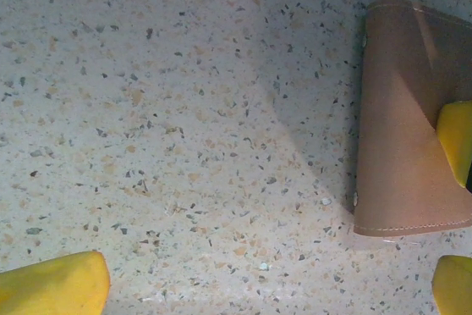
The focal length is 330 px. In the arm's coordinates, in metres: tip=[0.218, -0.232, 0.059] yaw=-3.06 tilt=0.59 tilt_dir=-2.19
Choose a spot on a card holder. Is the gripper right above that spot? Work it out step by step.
Card holder: pixel (413, 118)
Spot straight below the gripper: (223, 229)
Error right in the image ≈ 0.086 m
Error up in the image ≈ 0.048 m
Image right, in the arm's axes = (cos(yaw), sin(yaw)) = (cos(-3.06), sin(-3.06)) = (-0.997, -0.082)
Image up, in the arm's axes = (-sin(yaw), cos(yaw)) = (0.082, -0.997)
Move = error right * image right + error up * image up = 0.086 * (-0.997, -0.082) + 0.048 * (0.082, -0.997) = (-0.082, -0.055) m
Target = tip + move = (0.218, -0.232) + (-0.082, -0.055) = (0.136, -0.287) m
Length of the move = sqrt((-0.082)^2 + (-0.055)^2) = 0.099 m
Lined up (within 0.02 m)? 0.099 >= 0.02, so no
